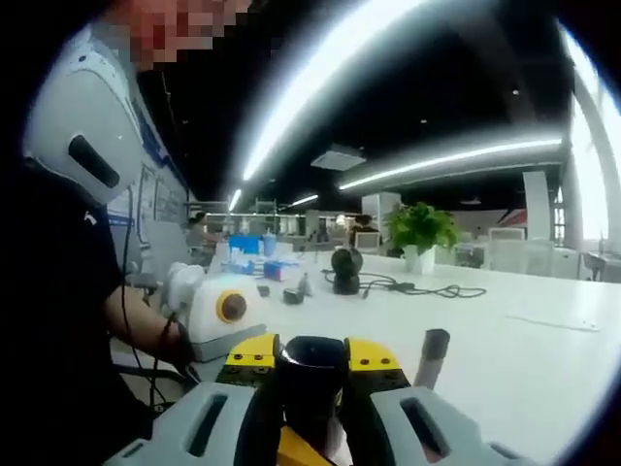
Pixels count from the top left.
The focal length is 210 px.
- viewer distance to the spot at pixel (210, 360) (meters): 0.13
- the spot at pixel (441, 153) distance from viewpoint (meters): 3.18
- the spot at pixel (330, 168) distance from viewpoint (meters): 4.36
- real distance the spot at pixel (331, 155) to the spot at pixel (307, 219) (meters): 2.15
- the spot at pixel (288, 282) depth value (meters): 0.69
